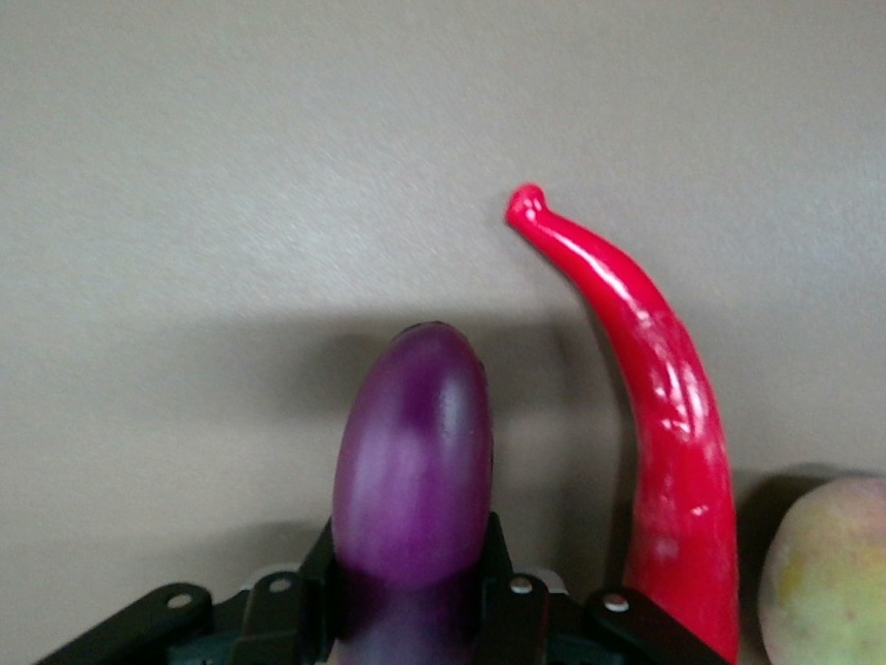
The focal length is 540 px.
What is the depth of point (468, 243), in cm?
15.4
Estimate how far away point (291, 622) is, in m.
0.098
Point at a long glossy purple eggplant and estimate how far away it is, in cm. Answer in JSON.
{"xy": [413, 474], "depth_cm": 11.8}
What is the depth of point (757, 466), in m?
0.166
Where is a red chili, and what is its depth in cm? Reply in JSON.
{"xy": [681, 554], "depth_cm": 14.1}
